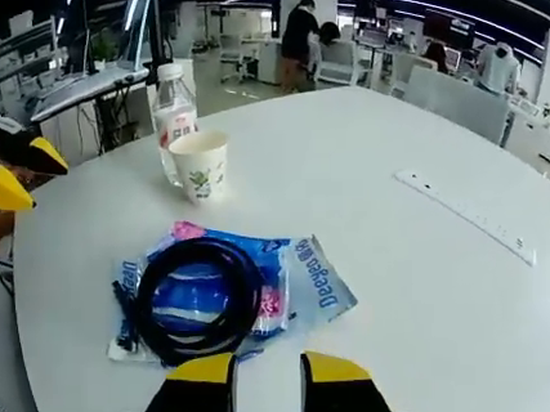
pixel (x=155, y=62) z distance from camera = 562 mm
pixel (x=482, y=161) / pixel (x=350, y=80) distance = 2323 mm
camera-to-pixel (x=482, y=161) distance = 548 mm
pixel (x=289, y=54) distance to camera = 3192 mm
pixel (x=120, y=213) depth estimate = 334 mm
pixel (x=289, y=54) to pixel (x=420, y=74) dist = 2741 mm
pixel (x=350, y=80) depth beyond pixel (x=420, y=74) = 1631 mm
